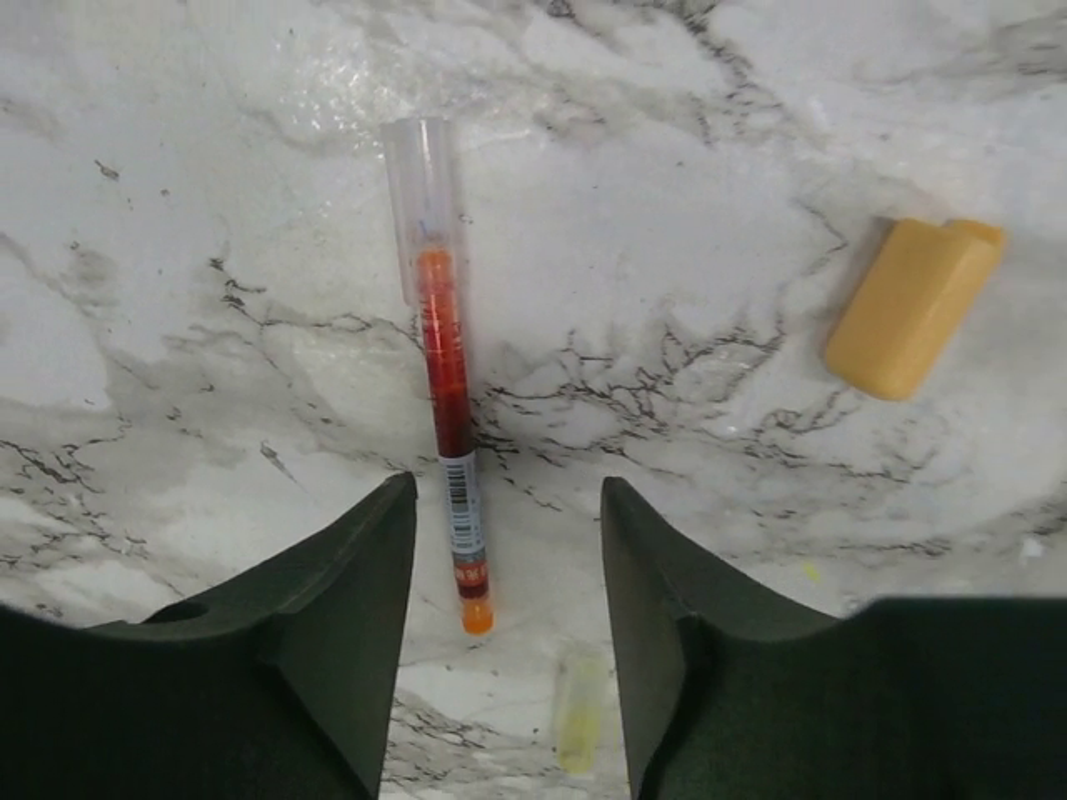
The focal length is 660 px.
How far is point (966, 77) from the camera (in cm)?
14.7
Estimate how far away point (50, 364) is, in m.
0.180
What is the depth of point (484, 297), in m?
0.169
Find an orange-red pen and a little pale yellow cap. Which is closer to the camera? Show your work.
Orange-red pen: pixel (447, 402), depth: about 17.0 cm
Little pale yellow cap: pixel (579, 709), depth: about 21.2 cm
Depths: 17.0 < 21.2
Closer: orange-red pen
